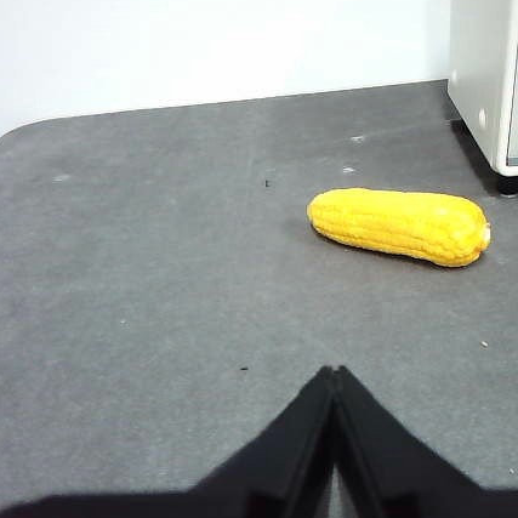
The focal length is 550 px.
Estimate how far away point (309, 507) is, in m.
0.09
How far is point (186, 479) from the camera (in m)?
0.25
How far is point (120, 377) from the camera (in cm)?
30.3
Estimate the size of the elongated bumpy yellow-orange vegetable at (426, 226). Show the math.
Actual size: about 13.0 cm
Edge pixels: (311, 203), (489, 239)
Size in the image = sqrt((489 - 311)^2 + (239 - 203)^2) = 182 px
